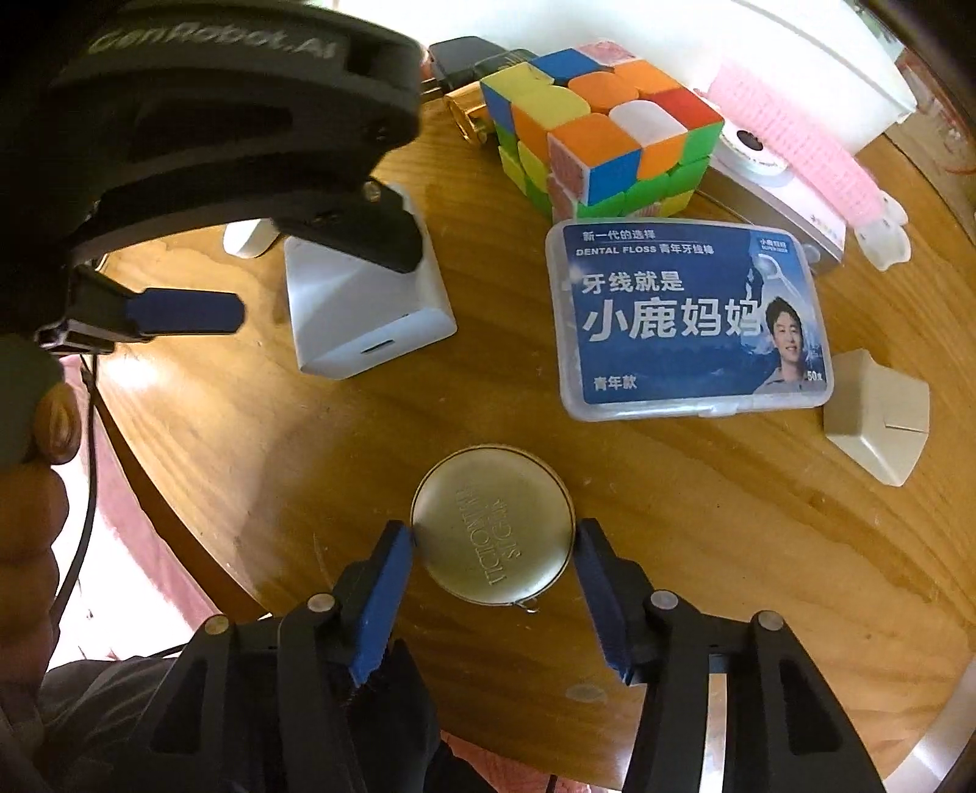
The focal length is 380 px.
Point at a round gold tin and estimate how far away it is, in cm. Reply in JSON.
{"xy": [491, 523], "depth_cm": 11.3}
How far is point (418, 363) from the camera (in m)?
0.134
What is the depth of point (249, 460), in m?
0.147
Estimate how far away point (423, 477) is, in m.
0.134
